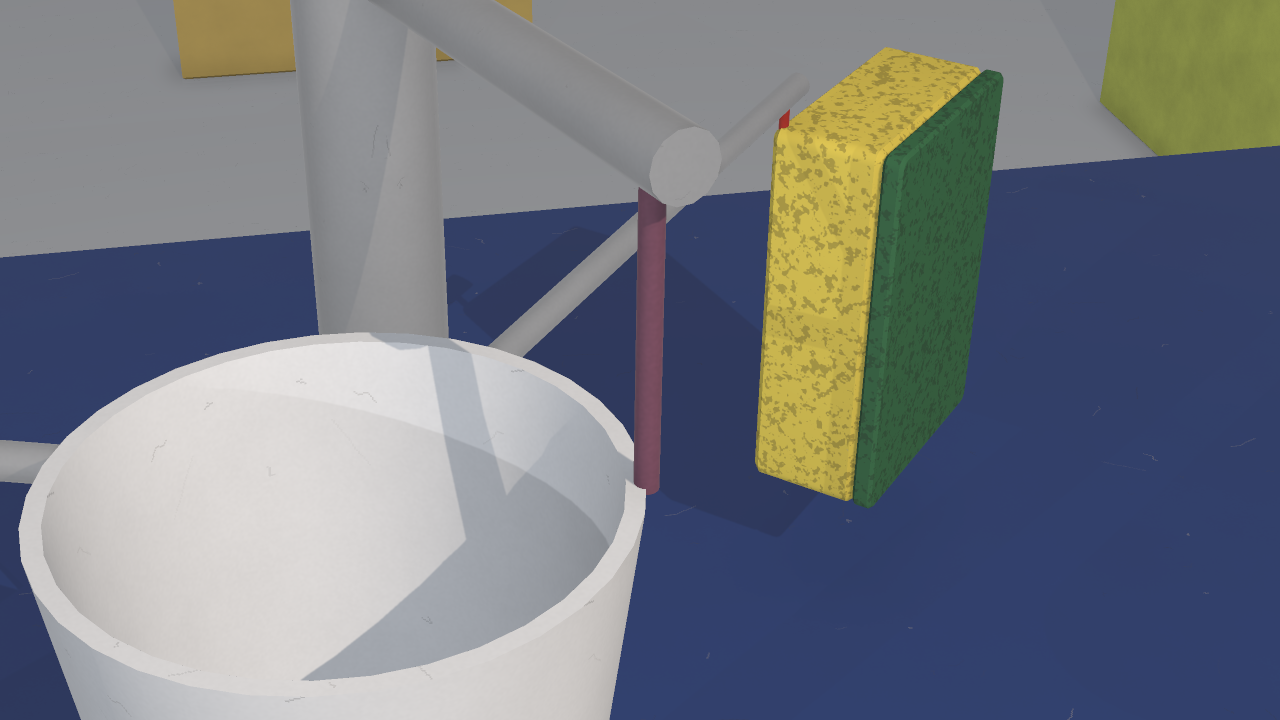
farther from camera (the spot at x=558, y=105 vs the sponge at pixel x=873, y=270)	sponge at pixel x=873, y=270
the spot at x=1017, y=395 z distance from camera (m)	0.668
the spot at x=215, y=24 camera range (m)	2.637
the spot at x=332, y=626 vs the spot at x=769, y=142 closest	spot at x=332, y=626
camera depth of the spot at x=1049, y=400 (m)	0.666
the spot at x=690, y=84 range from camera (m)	2.685
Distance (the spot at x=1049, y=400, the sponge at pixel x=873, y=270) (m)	0.186
